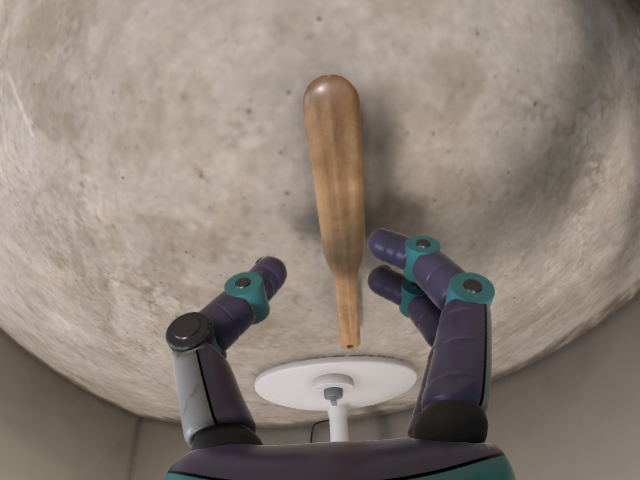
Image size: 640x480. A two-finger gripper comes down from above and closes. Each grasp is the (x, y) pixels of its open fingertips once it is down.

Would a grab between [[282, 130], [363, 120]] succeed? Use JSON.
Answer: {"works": false, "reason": "off_balance"}

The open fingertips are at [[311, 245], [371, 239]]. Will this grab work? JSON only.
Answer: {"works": true}

